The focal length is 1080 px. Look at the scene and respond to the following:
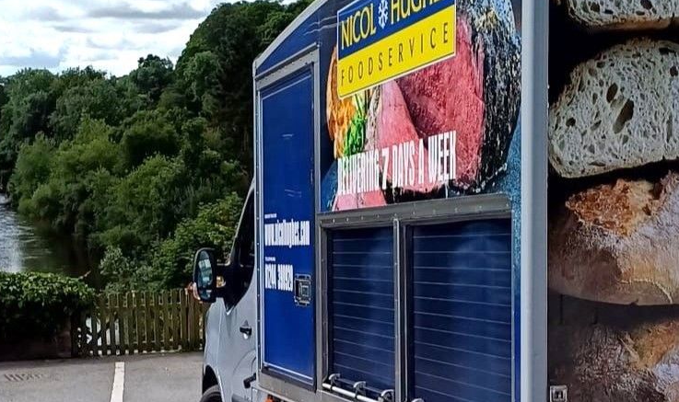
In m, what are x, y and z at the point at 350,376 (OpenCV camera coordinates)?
(0.05, 0.75, 4.65)

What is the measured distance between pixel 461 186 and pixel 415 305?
0.60 meters

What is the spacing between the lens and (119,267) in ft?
105

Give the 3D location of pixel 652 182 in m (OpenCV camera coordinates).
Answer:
(0.95, -0.06, 3.30)

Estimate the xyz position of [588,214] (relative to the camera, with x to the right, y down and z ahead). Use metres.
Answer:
(0.74, 0.04, 3.22)

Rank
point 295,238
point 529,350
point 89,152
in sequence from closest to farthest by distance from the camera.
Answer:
1. point 529,350
2. point 295,238
3. point 89,152

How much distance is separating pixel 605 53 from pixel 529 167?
429mm

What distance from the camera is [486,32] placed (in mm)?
3437

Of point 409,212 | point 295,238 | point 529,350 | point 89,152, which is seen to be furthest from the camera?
point 89,152

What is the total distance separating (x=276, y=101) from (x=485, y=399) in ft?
8.44

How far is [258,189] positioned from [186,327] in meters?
9.91

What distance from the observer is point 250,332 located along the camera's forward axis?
6521mm

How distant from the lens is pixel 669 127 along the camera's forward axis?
3.32 metres

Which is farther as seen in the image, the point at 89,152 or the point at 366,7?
the point at 89,152

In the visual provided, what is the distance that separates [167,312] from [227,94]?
4405 centimetres

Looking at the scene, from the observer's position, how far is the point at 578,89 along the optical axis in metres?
3.22

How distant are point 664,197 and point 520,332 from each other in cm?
61

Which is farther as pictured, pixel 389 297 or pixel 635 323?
pixel 389 297

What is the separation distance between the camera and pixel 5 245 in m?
61.3

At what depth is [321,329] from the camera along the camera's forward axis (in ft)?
16.2

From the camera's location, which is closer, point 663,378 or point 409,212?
point 663,378

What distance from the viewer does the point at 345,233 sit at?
15.2ft

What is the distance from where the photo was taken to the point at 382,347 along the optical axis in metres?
4.28
